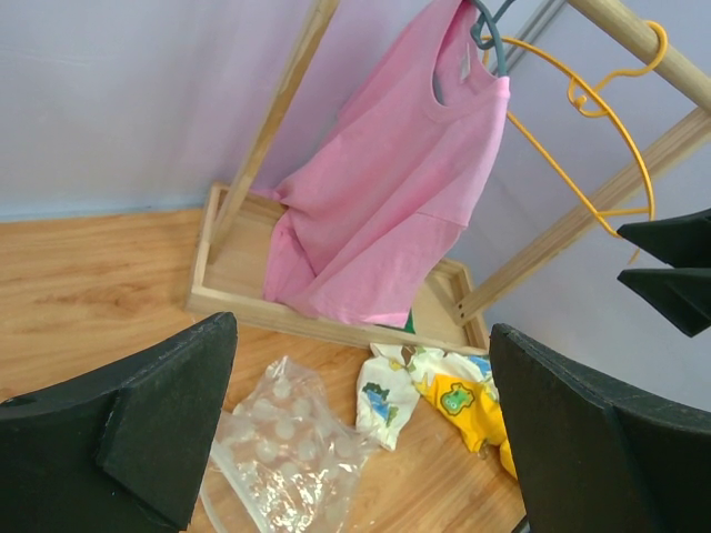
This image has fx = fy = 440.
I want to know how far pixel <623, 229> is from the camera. 18.8 in or so.
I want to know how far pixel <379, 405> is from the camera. 26.6 in or so.
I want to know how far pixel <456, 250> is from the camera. 41.7 in or so.
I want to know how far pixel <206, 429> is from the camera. 4.8 in or so.
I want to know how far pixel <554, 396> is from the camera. 3.7 in or so.
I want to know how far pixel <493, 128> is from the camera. 15.8 in or so.
